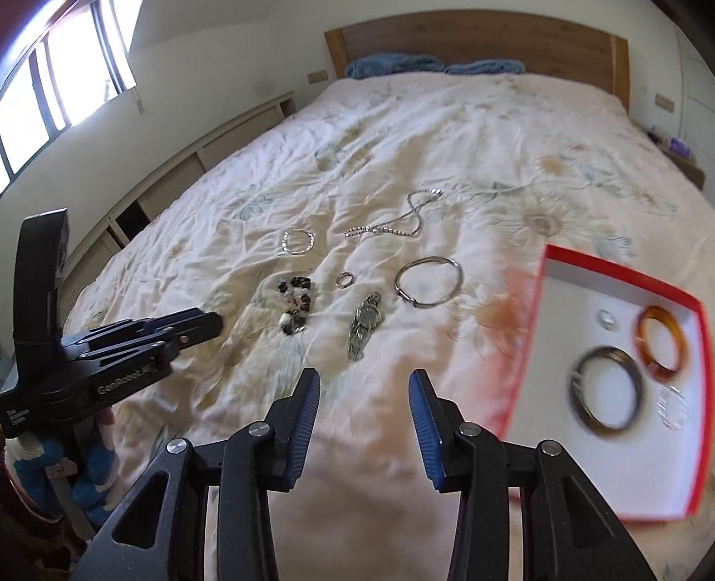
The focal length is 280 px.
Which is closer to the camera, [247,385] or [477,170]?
[247,385]

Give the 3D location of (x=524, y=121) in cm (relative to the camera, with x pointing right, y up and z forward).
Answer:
(43.4, 45.5, 54.3)

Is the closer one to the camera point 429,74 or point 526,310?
point 526,310

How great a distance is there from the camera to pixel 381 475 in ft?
0.530

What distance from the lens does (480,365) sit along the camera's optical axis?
0.653ft

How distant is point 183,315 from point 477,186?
38.6cm

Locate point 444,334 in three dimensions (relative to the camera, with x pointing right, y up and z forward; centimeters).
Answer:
(7.4, -3.7, 22.7)

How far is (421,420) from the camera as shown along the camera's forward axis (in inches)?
3.60

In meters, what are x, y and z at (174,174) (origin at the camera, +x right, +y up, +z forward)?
(-1.017, 0.653, 1.216)

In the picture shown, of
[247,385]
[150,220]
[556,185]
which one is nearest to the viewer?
[247,385]

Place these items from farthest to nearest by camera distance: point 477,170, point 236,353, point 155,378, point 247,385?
point 477,170
point 236,353
point 247,385
point 155,378

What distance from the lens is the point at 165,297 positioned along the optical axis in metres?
0.362

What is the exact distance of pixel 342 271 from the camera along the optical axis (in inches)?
12.39

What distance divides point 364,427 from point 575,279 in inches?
9.16

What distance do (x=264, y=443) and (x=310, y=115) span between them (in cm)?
128.6

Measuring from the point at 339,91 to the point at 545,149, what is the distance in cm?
116.4

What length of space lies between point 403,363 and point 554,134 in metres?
0.678

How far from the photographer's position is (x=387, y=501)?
0.148m

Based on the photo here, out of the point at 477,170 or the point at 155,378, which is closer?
the point at 155,378

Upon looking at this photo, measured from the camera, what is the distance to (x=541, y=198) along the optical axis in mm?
308

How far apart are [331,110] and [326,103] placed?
194 mm

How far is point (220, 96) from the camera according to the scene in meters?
1.267

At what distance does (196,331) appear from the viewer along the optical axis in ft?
0.550
